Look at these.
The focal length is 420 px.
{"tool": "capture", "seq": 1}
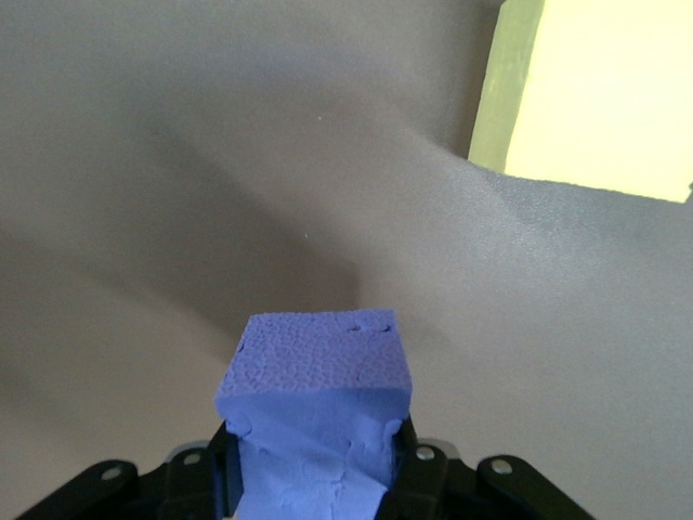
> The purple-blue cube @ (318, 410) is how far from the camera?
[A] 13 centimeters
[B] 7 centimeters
A
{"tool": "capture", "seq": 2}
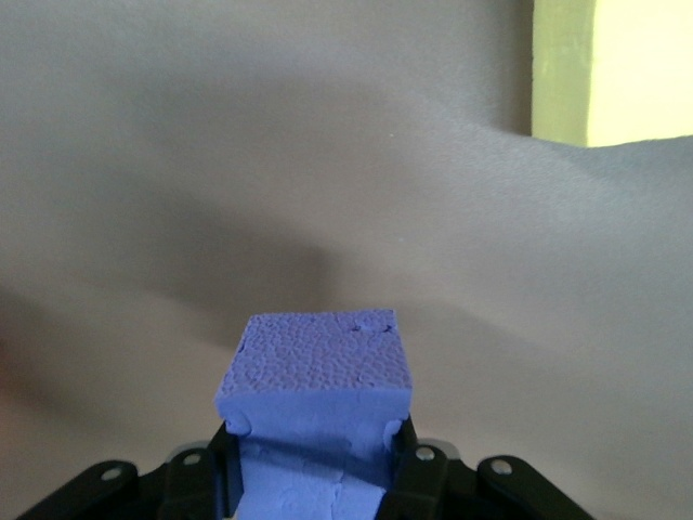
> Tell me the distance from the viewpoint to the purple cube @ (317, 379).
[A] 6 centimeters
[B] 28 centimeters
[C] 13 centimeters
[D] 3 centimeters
C
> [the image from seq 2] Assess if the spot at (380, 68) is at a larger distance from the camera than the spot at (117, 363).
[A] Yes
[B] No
B
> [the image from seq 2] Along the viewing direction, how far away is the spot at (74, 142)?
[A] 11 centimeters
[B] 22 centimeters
B
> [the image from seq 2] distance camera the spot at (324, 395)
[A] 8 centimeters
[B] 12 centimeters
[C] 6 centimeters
B
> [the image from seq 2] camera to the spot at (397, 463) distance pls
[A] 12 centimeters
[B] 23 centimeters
A
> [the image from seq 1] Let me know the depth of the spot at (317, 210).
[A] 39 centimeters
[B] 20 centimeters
B
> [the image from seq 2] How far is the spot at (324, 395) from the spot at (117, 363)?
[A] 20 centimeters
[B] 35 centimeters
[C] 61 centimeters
A
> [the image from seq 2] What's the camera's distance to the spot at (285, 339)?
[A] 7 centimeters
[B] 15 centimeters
B
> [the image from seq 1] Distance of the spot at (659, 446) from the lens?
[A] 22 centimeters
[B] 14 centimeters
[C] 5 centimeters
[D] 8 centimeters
A
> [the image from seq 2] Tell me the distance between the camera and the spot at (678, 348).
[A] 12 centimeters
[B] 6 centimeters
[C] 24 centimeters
C
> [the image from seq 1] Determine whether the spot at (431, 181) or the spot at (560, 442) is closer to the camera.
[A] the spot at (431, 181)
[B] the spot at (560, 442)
A
